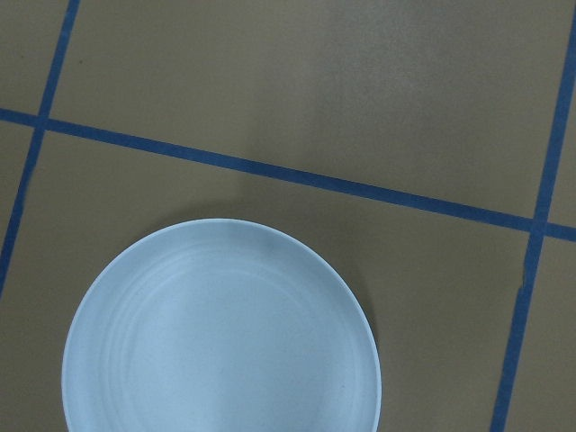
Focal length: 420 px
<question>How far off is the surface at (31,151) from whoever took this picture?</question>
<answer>345 millimetres</answer>
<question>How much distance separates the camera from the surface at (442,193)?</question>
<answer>312 millimetres</answer>
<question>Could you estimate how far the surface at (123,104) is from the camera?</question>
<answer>340 millimetres</answer>
